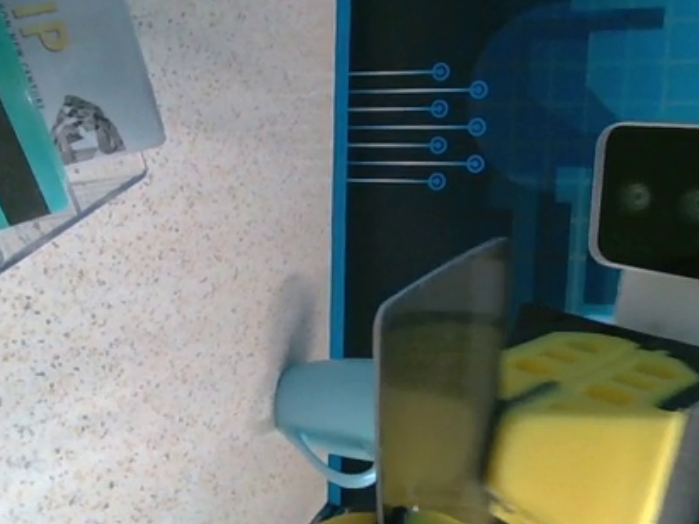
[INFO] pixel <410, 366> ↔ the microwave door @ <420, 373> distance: Not found.
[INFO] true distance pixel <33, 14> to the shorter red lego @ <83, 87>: Not in frame.
